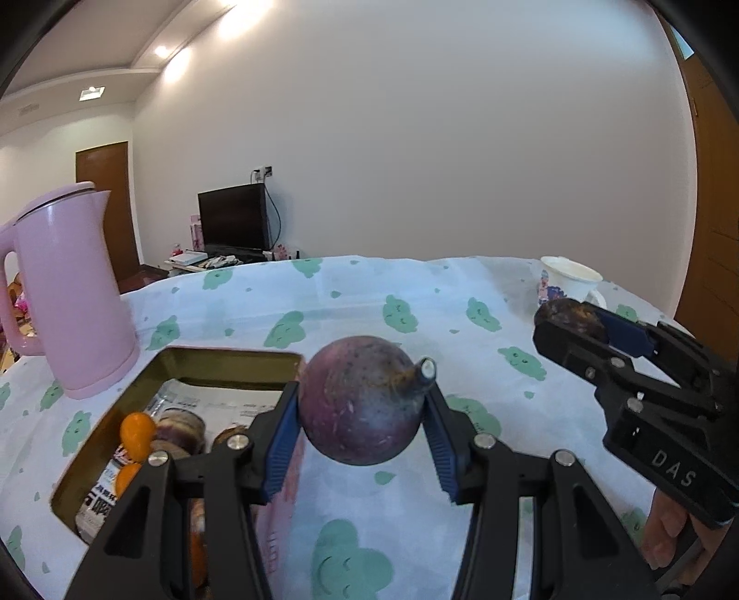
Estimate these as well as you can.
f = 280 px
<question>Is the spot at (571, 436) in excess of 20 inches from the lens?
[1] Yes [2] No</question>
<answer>2</answer>
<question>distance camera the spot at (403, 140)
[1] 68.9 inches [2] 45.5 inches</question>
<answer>2</answer>
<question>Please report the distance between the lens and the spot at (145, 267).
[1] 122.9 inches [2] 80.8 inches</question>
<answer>1</answer>
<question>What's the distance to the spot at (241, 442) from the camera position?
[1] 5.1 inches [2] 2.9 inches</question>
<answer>2</answer>
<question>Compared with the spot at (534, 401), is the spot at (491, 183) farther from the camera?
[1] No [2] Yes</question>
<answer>2</answer>
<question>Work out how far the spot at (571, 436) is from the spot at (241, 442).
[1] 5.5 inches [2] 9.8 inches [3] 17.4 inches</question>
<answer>2</answer>
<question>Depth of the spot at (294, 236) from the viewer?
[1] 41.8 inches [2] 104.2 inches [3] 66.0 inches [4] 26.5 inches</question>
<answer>3</answer>
